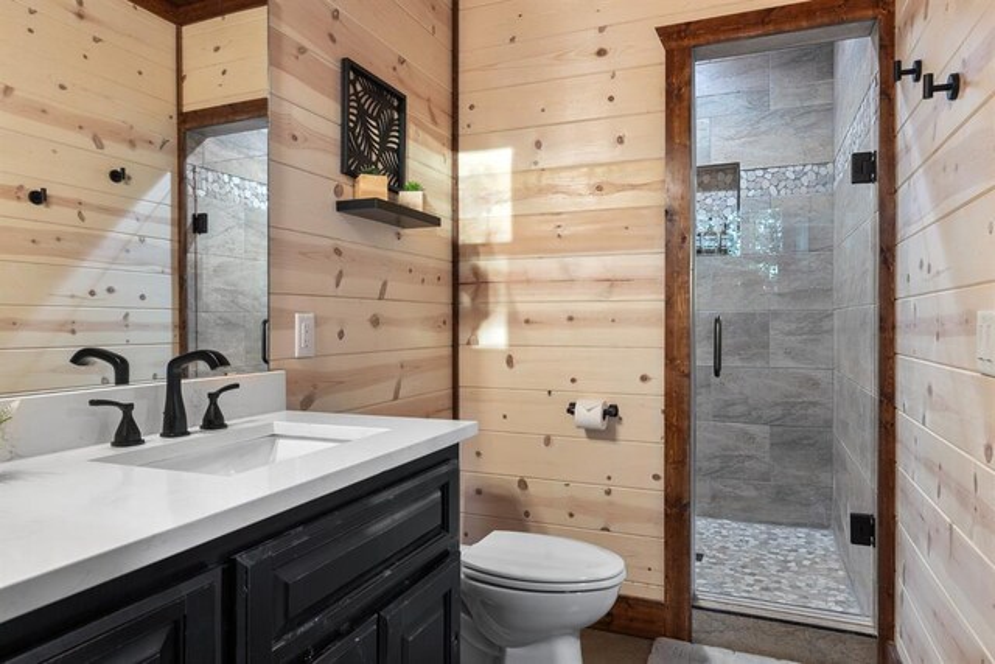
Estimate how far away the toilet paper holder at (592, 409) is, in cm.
237.5
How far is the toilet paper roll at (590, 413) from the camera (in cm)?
237.3
